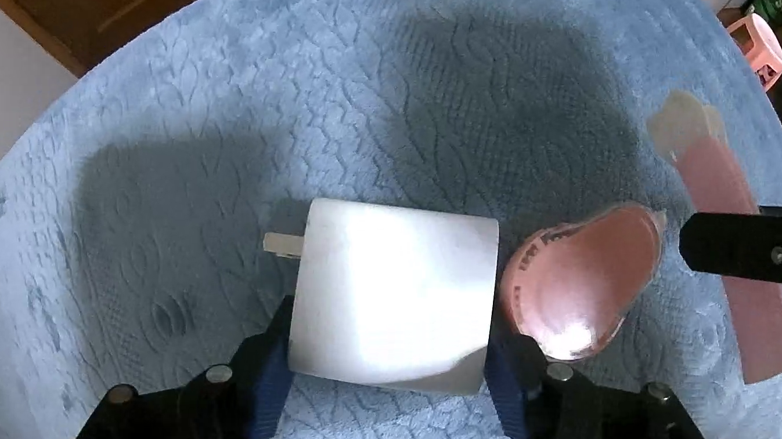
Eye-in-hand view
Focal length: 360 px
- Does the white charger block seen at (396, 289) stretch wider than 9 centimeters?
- No.
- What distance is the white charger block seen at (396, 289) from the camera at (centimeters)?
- ~9.7 centimeters.
